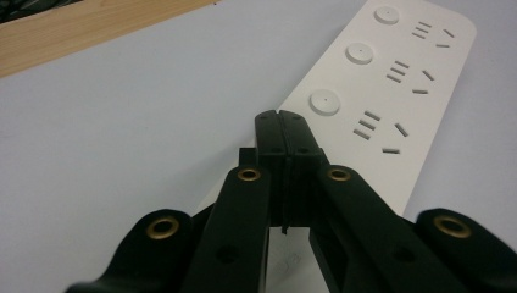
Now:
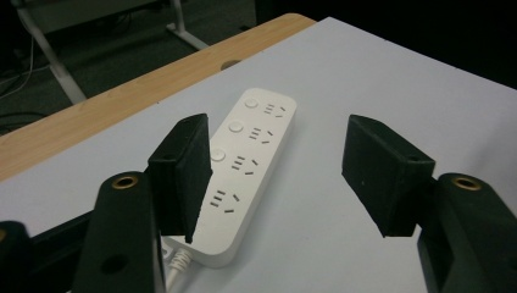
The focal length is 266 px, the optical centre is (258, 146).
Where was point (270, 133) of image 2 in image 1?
[427, 75]
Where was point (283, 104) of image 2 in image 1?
[449, 25]
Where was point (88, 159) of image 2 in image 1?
[99, 75]
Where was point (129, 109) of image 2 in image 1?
[173, 11]
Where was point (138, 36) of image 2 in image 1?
out of view
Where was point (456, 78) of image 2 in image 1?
out of view
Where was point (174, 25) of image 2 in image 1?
out of view
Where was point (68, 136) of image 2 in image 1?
[82, 38]
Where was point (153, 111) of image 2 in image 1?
[208, 15]
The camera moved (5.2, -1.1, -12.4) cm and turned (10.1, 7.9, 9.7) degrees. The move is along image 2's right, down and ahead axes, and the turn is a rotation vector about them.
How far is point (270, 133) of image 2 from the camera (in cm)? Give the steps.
Same point in image 1: (427, 75)
Lens distortion: small
Without the rotation = (427, 75) rotated by (-10.1, -7.9, -9.7) degrees = (366, 105)
Shift in x = 366 - 270 = 96 px
Pixels from centre = 366 - 258 = 108 px
Depth = (focal length * move right - pixels from centre * move ahead) / shift = (266 * 5.2 - 108 * (-12.4)) / 96 = (1383.2 - (-1339.2)) / 96 = 2722.4 / 96 = 28.4 cm
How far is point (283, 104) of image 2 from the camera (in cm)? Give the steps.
Same point in image 1: (449, 25)
Lens distortion: small
Without the rotation = (449, 25) rotated by (-10.1, -7.9, -9.7) degrees = (373, 62)
Shift in x = 373 - 283 = 90 px
Pixels from centre = 373 - 258 = 115 px
Depth = (focal length * move right - pixels from centre * move ahead) / shift = (266 * 5.2 - 115 * (-12.4)) / 90 = (1383.2 - (-1426)) / 90 = 2809.2 / 90 = 31.2 cm
